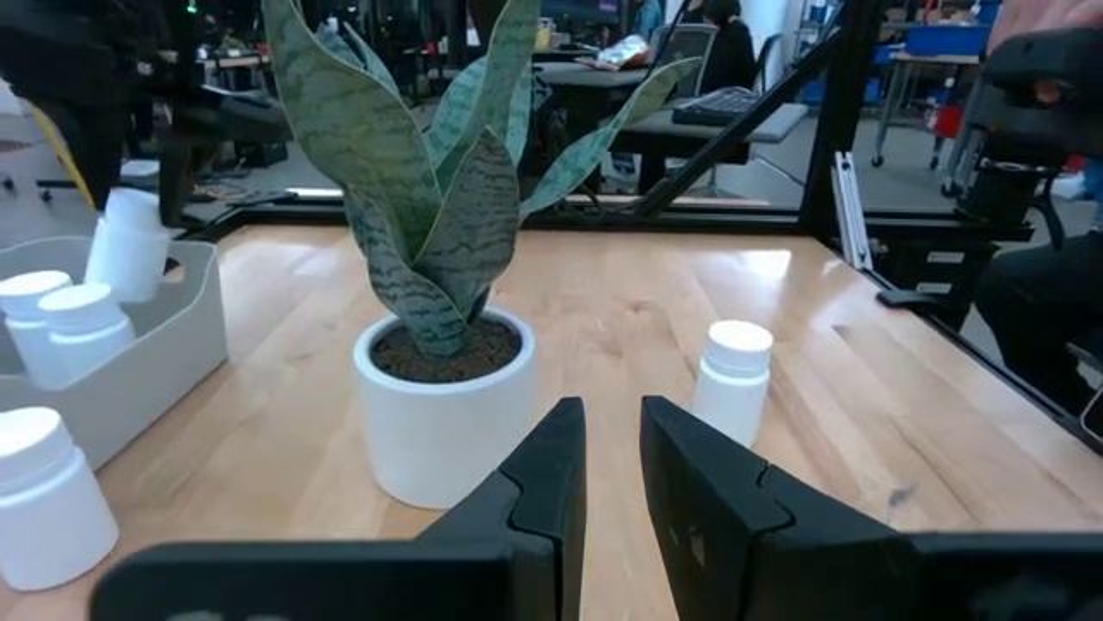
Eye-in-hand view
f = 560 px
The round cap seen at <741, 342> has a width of 3.3cm.
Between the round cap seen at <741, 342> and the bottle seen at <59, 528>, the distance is 32.8cm.
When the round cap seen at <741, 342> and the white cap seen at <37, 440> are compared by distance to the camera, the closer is the white cap.
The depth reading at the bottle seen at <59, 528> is 23.2cm.
